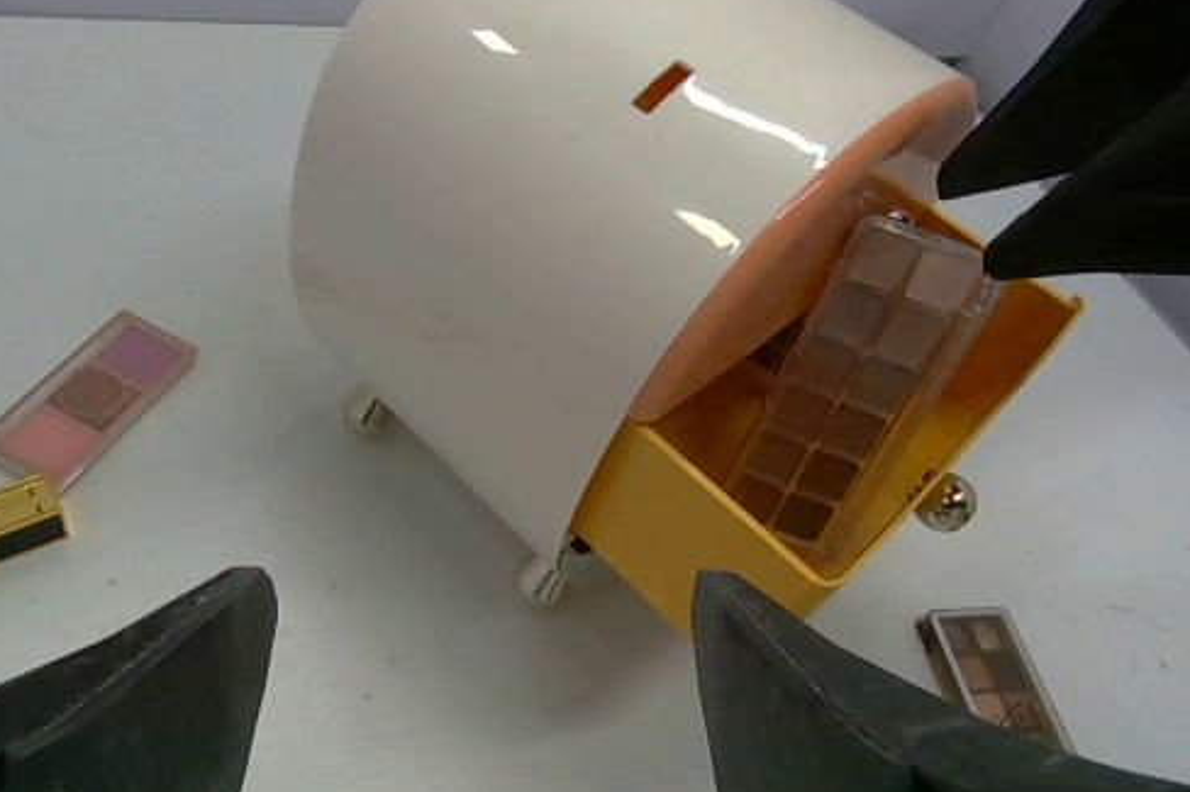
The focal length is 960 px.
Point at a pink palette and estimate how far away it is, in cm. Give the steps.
Position in the image: (84, 405)
Opposite edges: (14, 471), (160, 332)
Span in pixels = sqrt((160 - 14)**2 + (471 - 332)**2) = 202 px
Real span ~ 10.2 cm
Distance = focal length * real span / span in pixels = 960 * 10.2 / 202 = 48.5 cm
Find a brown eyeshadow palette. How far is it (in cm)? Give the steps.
Position in the image: (903, 308)
Opposite edges: (792, 344), (919, 417)
Span in pixels = sqrt((919 - 792)**2 + (417 - 344)**2) = 146 px
Real span ~ 5.3 cm
Distance = focal length * real span / span in pixels = 960 * 5.3 / 146 = 34.8 cm
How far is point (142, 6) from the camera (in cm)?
64.7
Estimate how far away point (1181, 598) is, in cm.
55.7
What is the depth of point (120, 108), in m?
0.592
